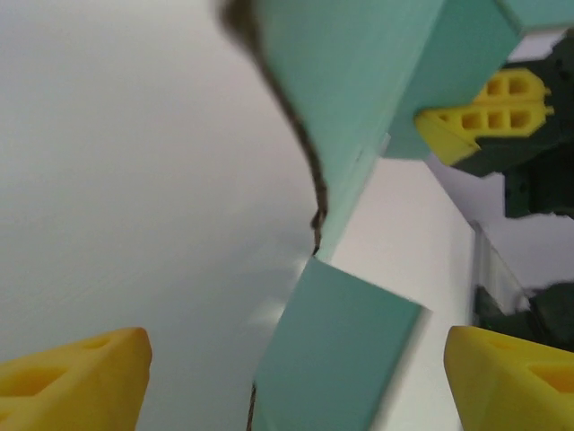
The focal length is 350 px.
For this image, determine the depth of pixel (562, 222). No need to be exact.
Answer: 67 centimetres.
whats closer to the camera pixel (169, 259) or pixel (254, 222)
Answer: Pixel (169, 259).
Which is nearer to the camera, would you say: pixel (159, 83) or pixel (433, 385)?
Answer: Pixel (159, 83).
